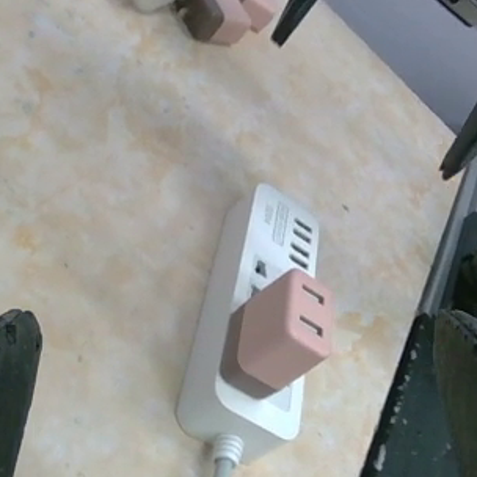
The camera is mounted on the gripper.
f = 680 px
<question>Trimming the image from the bottom edge upward, which of the white power strip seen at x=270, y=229 or the pink plug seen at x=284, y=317 stays visible longer?</question>
<answer>the white power strip</answer>
<question>If the robot must leave behind whichever item appears nearer the top of the photo, which of the white power strip or the pink plug does it take?</question>
<answer>the pink plug</answer>
